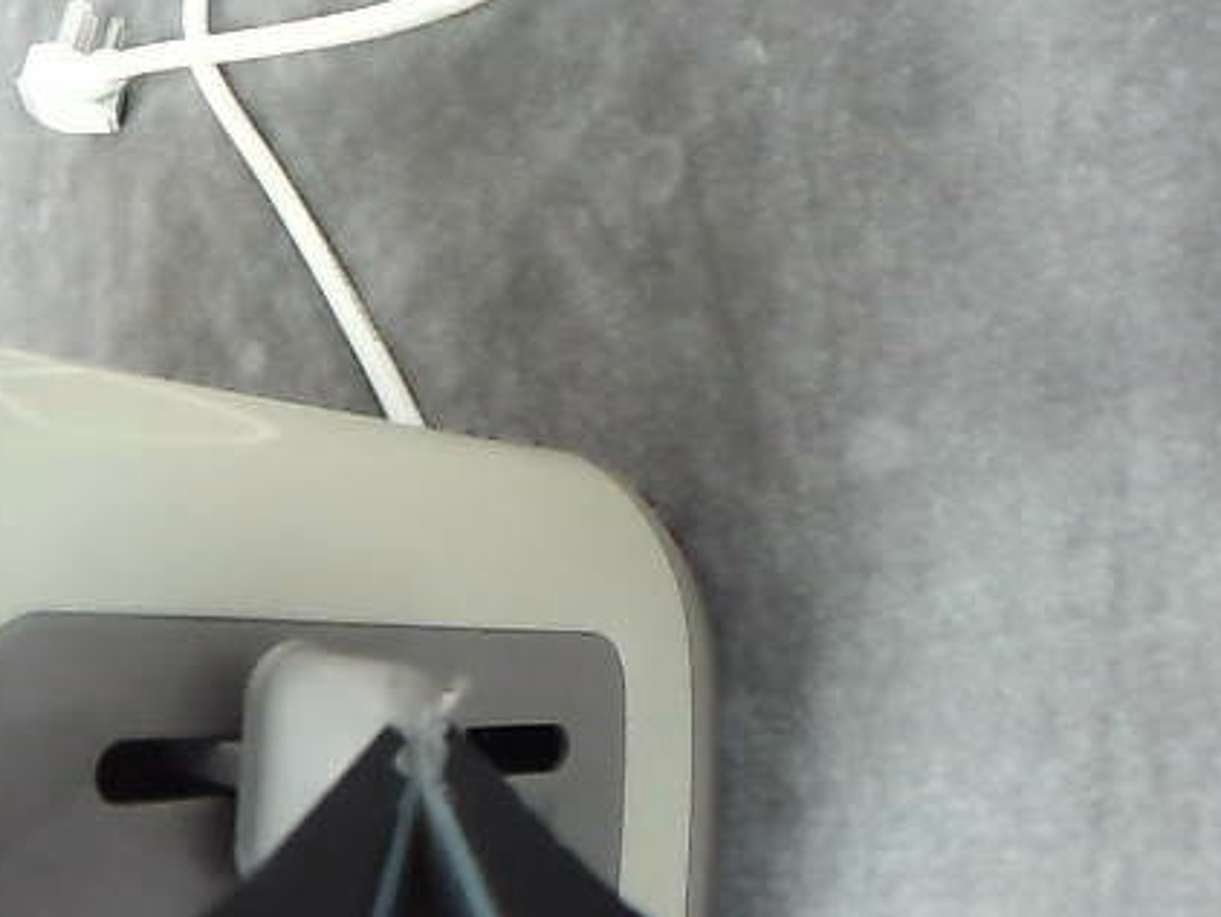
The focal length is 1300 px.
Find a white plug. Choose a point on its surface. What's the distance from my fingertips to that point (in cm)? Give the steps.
Where the fingertips would meet: pixel (441, 751), depth: about 13.4 cm
White plug: pixel (62, 91), depth: about 42.4 cm
Forward = object depth - fingertip depth = 42.4 - 13.4 = 29.0 cm
Right of the fingertips: about -12.3 cm
Down from the fingertips: about -15.8 cm
Total distance = sqrt(forward^2 + right^2 + down^2) = sqrt(29.0^2 + (-12.3)^2 + (-15.8)^2) = 35.2 cm
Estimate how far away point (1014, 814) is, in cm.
20.8
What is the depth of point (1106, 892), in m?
0.197
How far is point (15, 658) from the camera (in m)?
0.138
